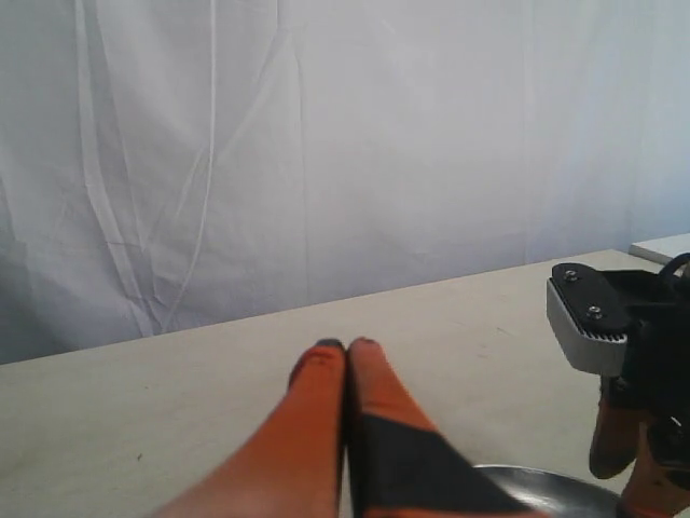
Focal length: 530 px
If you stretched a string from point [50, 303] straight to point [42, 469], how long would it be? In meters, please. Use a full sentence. The 3D distance between point [50, 303] and point [42, 469] comes to 0.366 m.
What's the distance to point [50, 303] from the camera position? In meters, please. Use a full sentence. Seen from the camera, point [50, 303] lies at a depth of 0.775 m.
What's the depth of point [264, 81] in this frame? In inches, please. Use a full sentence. Point [264, 81] sits 30.9 in from the camera.
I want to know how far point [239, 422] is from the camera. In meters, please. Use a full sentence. The range from the camera to point [239, 422] is 0.526 m.
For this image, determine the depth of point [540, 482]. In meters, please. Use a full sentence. The range from the camera to point [540, 482] is 0.434 m.
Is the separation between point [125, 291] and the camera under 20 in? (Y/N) N
